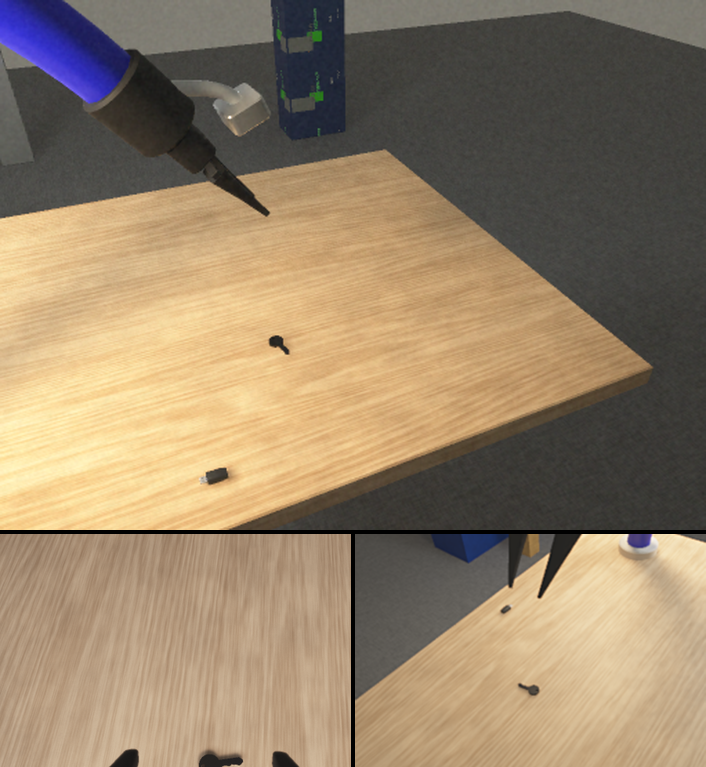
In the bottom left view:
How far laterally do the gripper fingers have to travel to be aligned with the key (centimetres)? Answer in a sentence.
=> The arm's lateral step to align the jaws with the key is 1.0cm right.
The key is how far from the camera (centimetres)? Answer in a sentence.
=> The camera is separated from the key by 27.4cm.
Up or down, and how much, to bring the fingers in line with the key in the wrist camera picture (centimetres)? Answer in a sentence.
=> The TCP, moving up or down in the tool frame to center on the key, needs to go 11.8cm down.
